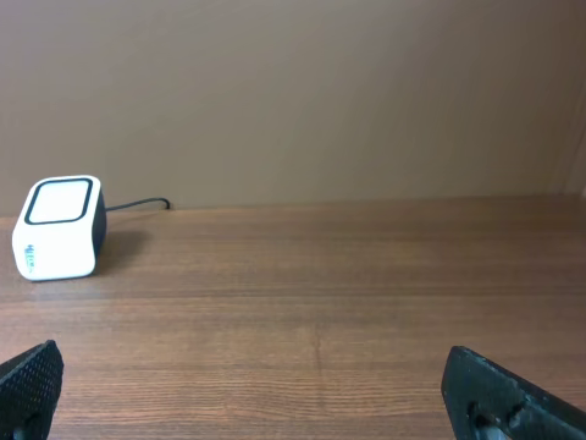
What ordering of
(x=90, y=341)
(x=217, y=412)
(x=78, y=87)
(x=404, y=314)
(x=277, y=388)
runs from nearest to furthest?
(x=217, y=412), (x=277, y=388), (x=90, y=341), (x=404, y=314), (x=78, y=87)

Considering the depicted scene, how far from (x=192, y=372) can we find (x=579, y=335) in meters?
0.35

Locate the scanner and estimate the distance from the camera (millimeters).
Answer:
(59, 229), 425 millimeters

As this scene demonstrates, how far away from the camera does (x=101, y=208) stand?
19.28 inches

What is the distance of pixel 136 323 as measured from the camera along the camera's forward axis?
1.239ft

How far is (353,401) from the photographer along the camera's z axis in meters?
0.30

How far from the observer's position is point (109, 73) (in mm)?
521

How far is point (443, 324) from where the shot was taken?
38.8 centimetres

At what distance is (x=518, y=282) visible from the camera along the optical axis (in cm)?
45.5

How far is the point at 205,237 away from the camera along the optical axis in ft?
1.76

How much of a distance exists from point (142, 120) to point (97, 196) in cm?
14.5

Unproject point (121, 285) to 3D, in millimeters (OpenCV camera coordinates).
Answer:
(-195, 74, 432)

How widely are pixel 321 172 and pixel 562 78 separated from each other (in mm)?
362

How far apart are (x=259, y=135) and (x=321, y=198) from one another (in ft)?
0.47

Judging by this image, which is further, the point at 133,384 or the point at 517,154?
the point at 517,154

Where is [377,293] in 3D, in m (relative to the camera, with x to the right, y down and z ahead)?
(0.088, 0.078, 0.429)

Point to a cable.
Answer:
(141, 202)

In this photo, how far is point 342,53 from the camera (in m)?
0.55

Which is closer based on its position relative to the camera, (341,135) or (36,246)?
(36,246)
